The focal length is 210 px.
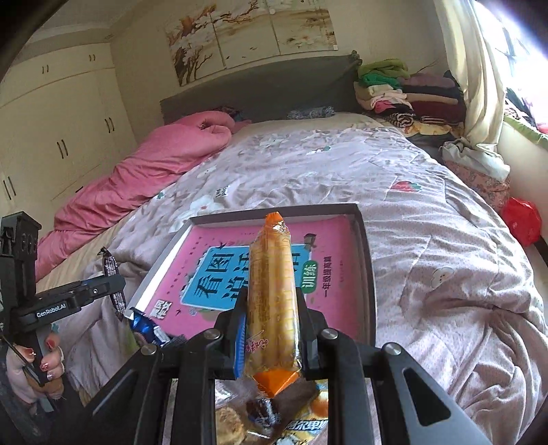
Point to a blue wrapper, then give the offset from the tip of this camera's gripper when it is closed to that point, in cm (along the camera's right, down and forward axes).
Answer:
(147, 325), offset (-13.0, 5.3, 4.9)

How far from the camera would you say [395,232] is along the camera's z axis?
26.8 centimetres

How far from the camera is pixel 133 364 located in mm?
52

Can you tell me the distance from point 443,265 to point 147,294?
39.9 cm

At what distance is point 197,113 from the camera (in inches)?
42.08

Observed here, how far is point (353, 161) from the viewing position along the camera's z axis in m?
0.547

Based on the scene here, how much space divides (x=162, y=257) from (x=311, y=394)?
293 mm

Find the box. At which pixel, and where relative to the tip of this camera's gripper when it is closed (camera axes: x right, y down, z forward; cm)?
(363, 260), offset (10.9, -1.1, 10.4)

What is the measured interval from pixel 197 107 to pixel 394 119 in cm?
191.7

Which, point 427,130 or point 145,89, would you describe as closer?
point 427,130

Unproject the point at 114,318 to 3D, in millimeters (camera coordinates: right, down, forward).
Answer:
(-241, 121, 239)

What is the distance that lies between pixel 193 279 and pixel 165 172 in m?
0.631

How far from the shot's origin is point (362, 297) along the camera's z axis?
8.10 inches

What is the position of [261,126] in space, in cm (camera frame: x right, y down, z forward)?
(-8.4, -91.3, 152.9)

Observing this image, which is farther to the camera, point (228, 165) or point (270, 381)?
point (228, 165)

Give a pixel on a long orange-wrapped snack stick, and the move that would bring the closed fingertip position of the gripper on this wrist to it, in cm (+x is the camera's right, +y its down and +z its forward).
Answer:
[272,291], offset (0.0, -1.1, -2.7)

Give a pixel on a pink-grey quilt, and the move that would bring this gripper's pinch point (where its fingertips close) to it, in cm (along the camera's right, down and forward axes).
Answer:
(428,240), offset (21.8, -3.6, 10.4)

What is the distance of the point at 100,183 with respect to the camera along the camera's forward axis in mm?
642

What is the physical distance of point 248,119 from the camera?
6.003 feet

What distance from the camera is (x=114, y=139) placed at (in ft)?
6.297

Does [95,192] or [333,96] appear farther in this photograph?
[333,96]
